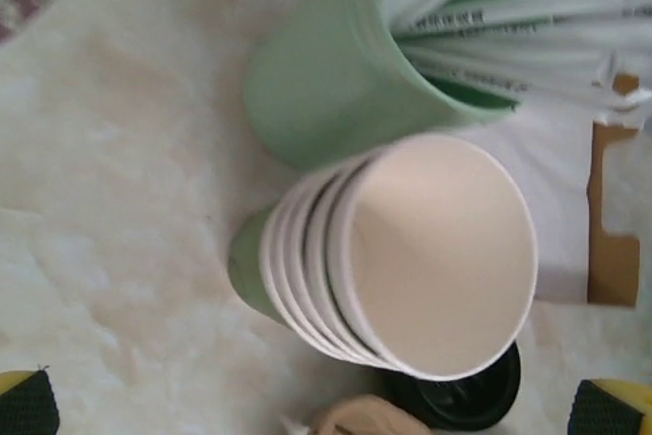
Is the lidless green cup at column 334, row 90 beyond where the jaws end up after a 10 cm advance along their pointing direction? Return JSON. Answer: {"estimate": true}
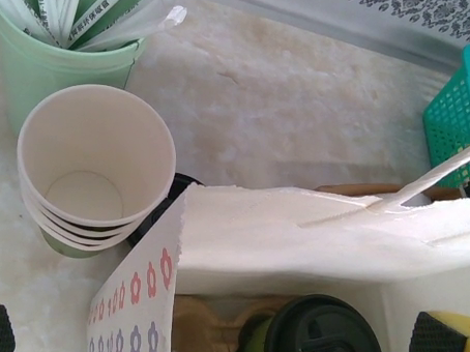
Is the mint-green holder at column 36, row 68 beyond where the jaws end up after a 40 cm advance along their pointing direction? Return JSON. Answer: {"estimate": false}
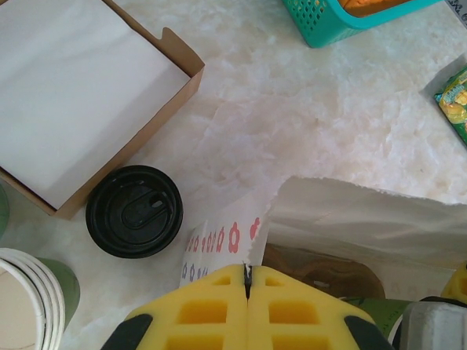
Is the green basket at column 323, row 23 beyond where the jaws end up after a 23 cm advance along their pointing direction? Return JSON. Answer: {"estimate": true}
